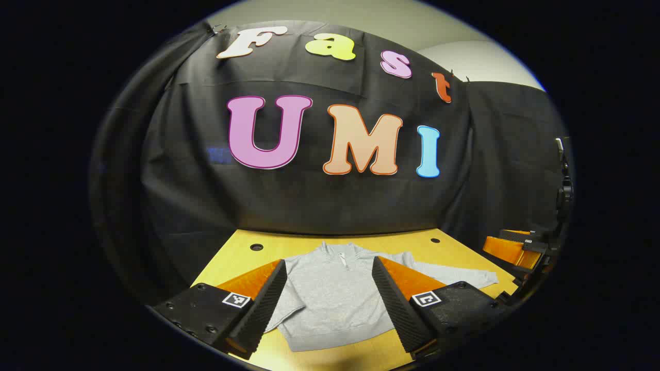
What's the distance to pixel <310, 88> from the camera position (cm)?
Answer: Seen from the camera, pixel <310, 88> lies at a depth of 49.4 cm.
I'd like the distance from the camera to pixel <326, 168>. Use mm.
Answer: The camera is separated from pixel <326, 168> by 585 mm.
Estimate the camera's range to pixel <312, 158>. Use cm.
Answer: Pixel <312, 158> lies at roughly 56.9 cm from the camera.
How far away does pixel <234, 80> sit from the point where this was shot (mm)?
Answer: Measured from the camera, pixel <234, 80> is 423 mm away.
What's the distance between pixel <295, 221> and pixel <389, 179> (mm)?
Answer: The distance of pixel <295, 221> from pixel <389, 179> is about 426 mm.
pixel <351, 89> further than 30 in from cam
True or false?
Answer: false
